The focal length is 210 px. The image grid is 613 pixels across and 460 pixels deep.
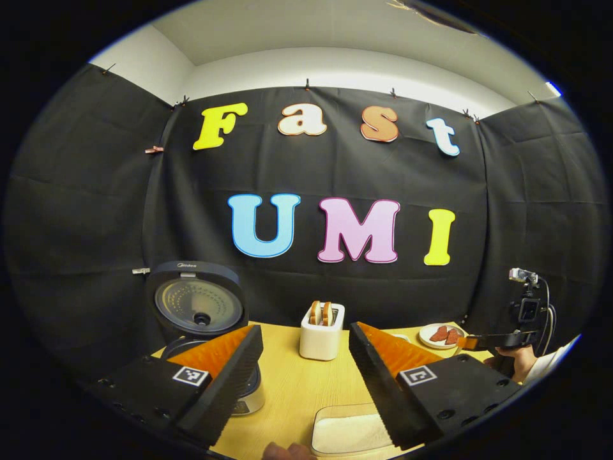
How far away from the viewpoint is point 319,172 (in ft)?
2.950

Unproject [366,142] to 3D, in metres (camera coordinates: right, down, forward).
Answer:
(0.286, -0.475, 0.881)

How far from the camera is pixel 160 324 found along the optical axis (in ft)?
2.710

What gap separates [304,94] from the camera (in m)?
0.927

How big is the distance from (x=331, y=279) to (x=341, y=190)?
448 mm

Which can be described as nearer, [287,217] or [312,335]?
[312,335]

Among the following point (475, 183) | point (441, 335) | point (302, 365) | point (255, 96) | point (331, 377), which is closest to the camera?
point (331, 377)

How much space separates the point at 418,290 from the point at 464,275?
30.4cm

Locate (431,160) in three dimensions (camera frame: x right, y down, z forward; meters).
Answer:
(0.618, -0.396, 0.840)

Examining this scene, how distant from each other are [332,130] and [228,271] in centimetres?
87.8

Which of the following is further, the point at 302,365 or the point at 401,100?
the point at 401,100

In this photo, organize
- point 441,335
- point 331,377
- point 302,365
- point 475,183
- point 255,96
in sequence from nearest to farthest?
point 331,377 → point 302,365 → point 441,335 → point 475,183 → point 255,96

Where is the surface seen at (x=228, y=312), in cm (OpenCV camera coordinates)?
(-17.5, 20.8, 40.9)

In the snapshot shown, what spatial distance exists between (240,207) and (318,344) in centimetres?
72.2

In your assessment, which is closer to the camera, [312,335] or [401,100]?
[312,335]

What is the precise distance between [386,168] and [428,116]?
512mm

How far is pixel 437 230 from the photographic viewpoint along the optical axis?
2.753ft

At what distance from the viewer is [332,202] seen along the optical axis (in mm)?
880

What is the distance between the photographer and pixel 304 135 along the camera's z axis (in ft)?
2.999

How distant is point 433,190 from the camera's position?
2.746 feet

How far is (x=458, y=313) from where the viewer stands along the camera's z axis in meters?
0.846

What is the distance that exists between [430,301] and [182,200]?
4.568ft

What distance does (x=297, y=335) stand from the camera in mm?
748
